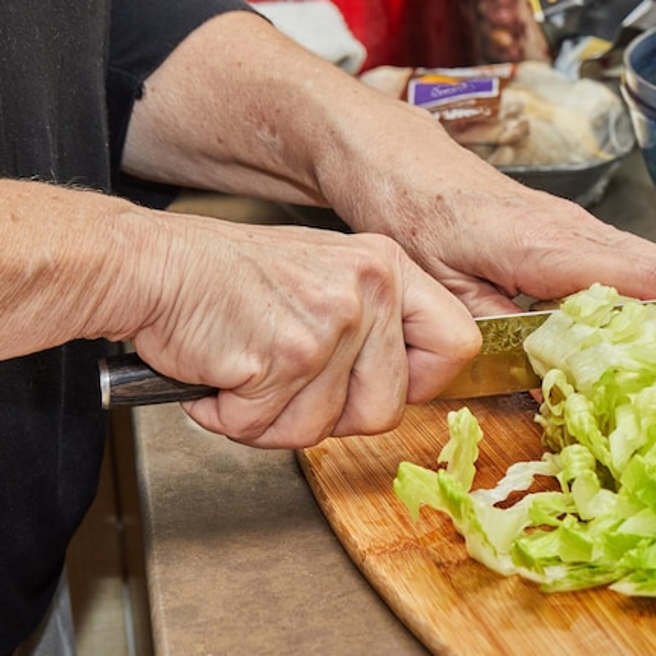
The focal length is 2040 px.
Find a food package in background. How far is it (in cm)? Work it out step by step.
Location: (517, 113)
Edges: (362, 79), (629, 134)
Size in pixels = √((629 - 362)² + (134 - 79)²) = 273 px
Actual size ≈ 16.7 cm
Distance = focal length · actual size / size in pixels = 2040 · 16.7 / 273 = 124.8 cm
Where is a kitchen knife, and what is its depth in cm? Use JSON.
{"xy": [468, 381], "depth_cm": 96.0}
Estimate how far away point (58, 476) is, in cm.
102.3
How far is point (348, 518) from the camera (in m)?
0.905
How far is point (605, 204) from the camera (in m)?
1.268
